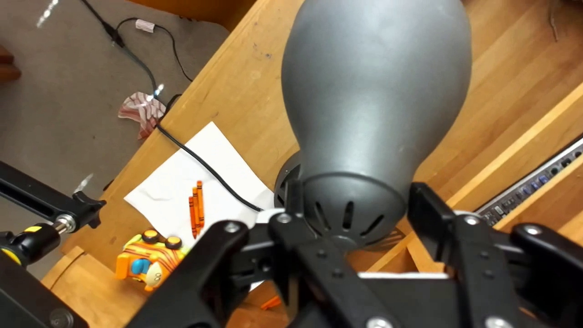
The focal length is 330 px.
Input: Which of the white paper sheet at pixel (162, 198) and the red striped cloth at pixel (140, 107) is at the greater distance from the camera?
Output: The red striped cloth
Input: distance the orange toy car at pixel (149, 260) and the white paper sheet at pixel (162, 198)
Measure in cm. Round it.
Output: 11 centimetres
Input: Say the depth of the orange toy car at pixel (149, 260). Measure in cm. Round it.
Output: 58 centimetres
